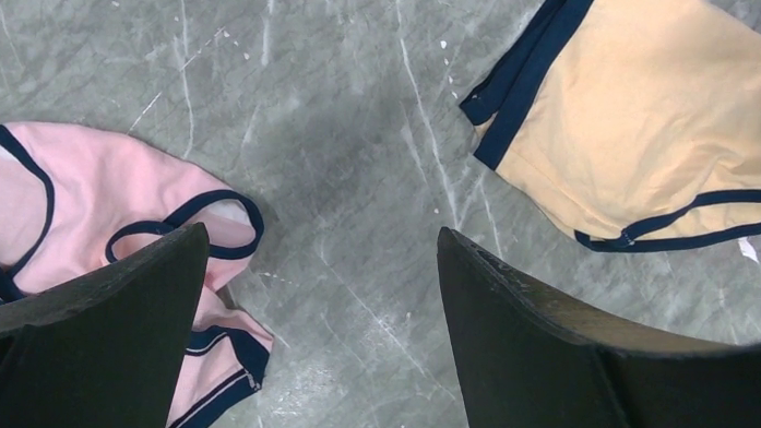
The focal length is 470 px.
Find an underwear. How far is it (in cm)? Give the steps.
Pixel: (635, 107)
Opposite edges: (573, 237), (737, 21)
Apparent span = sqrt((737 - 573)**2 + (237 - 21)**2) = 271 px
Physical span ~ 15.4 cm
Depth = focal length * physical span / apparent span = 470 * 15.4 / 271 = 26.7 cm
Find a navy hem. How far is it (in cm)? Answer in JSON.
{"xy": [503, 94], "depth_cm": 26.8}
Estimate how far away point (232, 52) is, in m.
0.26
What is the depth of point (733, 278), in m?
0.29
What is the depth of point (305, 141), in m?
0.26
